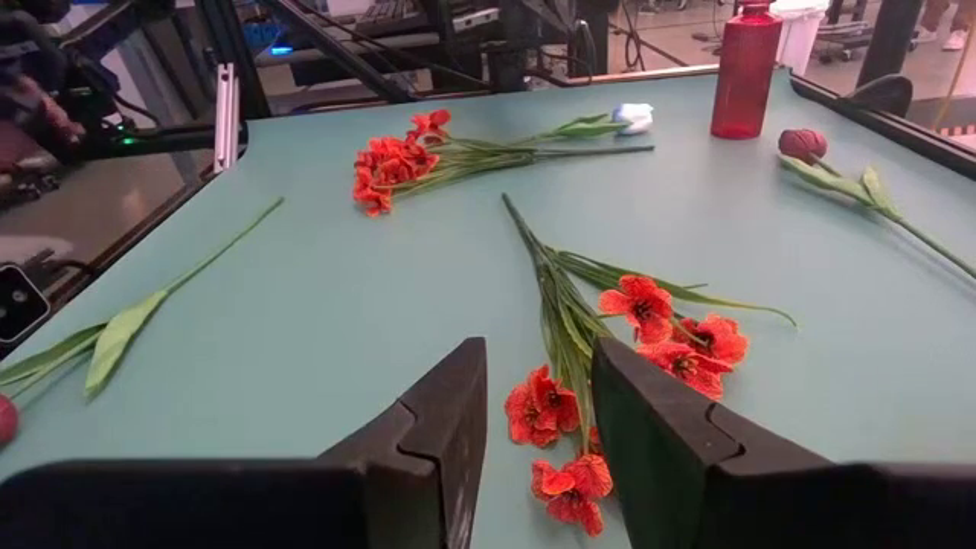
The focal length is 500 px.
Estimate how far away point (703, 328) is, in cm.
26.6
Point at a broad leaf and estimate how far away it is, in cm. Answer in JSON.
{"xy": [77, 343], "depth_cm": 33.6}
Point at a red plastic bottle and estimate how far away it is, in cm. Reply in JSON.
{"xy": [751, 38], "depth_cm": 49.0}
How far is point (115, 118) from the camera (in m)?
0.723
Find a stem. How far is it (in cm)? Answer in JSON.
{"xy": [923, 237], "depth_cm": 33.7}
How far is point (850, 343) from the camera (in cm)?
26.6
